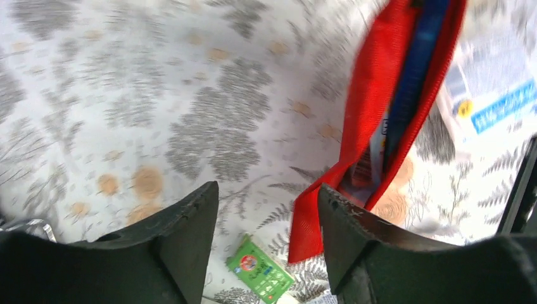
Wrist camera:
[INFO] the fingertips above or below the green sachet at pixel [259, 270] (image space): Above.
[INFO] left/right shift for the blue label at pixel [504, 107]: 22 centimeters right.
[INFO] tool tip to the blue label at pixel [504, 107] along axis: 11 centimeters.
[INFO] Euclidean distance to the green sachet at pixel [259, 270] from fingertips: 14 centimeters.
